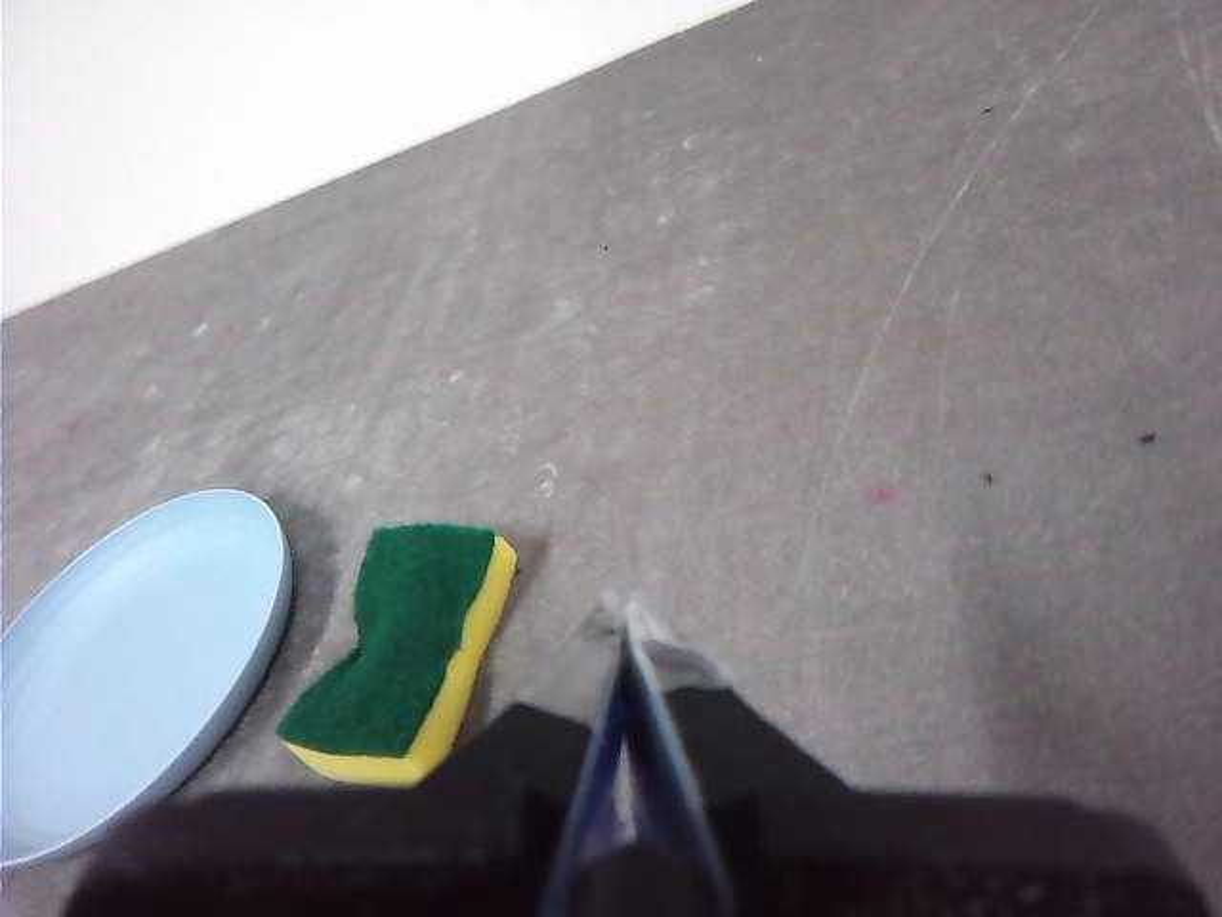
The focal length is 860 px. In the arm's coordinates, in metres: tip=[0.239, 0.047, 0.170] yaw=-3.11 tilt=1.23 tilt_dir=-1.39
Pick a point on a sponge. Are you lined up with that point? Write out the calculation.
Sponge: pixel (379, 721)
Going straight down, the gripper lands: below the picture
Offset right in the picture ≈ -0.144 m
Offset up in the picture ≈ 0.084 m
Picture right, in the arm's axes = (cos(yaw), sin(yaw)) = (cos(-3.11), sin(-3.11)) = (-1.000, -0.032)
Picture up, in the arm's axes = (-sin(yaw), cos(yaw)) = (0.032, -1.000)
Move = offset right × picture right + offset up × picture up = -0.144 × (-1.000, -0.032) + 0.084 × (0.032, -1.000) = (0.147, -0.079) m
Goal = tip + move = (0.239, 0.047) + (0.147, -0.079) = (0.386, -0.032) m
Length of the move = √(0.147² + (-0.079)²) = 0.167 m
Lined up (within 0.02 m)? 0.167 ≥ 0.02, so no
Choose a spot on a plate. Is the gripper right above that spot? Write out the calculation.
Plate: pixel (138, 658)
Going straight down, the gripper lands: below the picture
Offset right in the picture ≈ -0.329 m
Offset up in the picture ≈ 0.174 m
Picture right, in the arm's axes = (cos(yaw), sin(yaw)) = (cos(-3.11), sin(-3.11)) = (-1.000, -0.032)
Picture up, in the arm's axes = (-sin(yaw), cos(yaw)) = (0.032, -1.000)
Move = offset right × picture right + offset up × picture up = -0.329 × (-1.000, -0.032) + 0.174 × (0.032, -1.000) = (0.335, -0.163) m
Goal = tip + move = (0.239, 0.047) + (0.335, -0.163) = (0.574, -0.116) m
Length of the move = √(0.335² + (-0.163)²) = 0.373 m
Lined up (within 0.02 m)? 0.373 ≥ 0.02, so no
